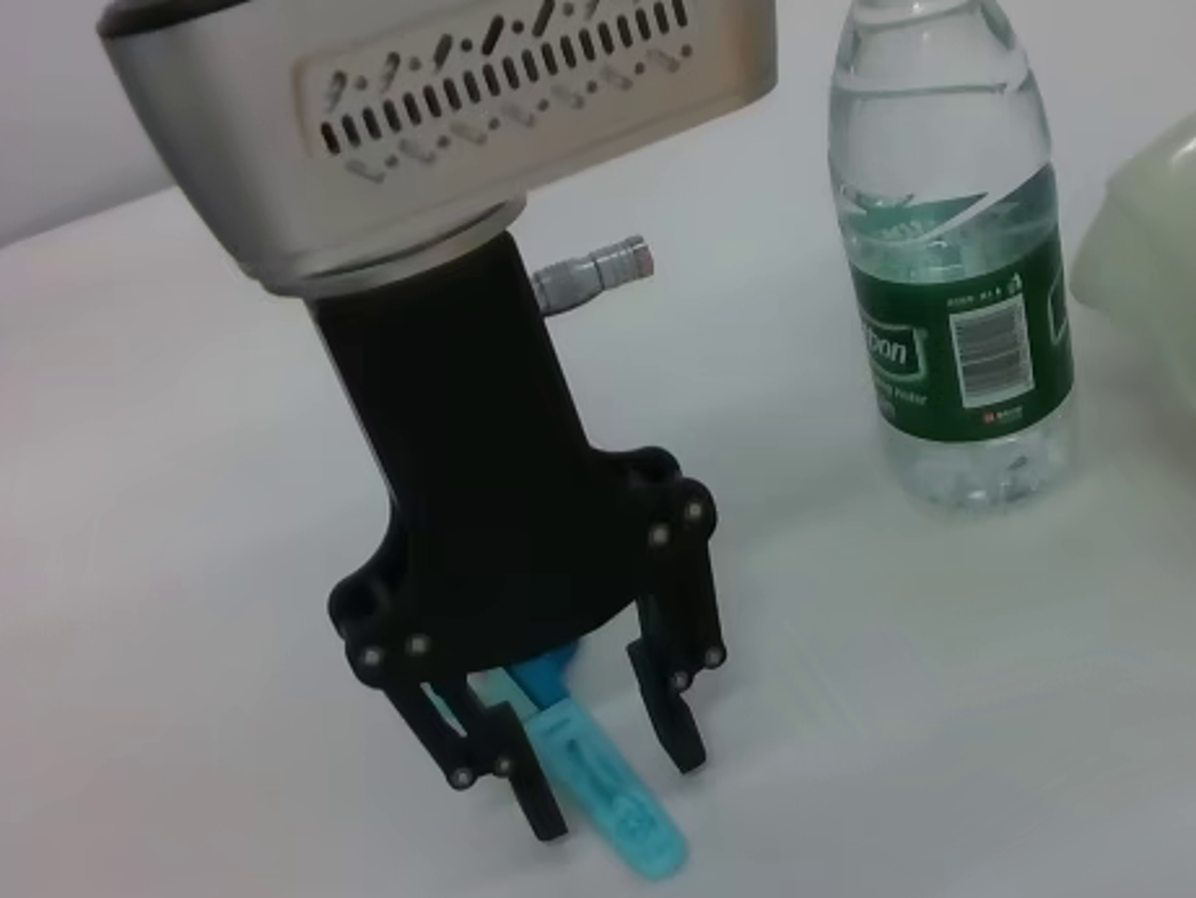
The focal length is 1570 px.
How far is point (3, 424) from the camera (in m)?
0.630
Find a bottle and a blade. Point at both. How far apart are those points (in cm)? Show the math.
Bottle: pixel (961, 250), depth ≈ 41.1 cm
Blade: pixel (610, 803), depth ≈ 39.6 cm
Difference in the image plane ≈ 16.8 cm
Depth difference = 41.1 - 39.6 = 1.5 cm
Total distance = √(difference in the image plane² + depth difference²) = √(16.8² + 1.5²) = 16.9 cm
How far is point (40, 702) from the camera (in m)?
0.486
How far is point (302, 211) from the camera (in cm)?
25.9
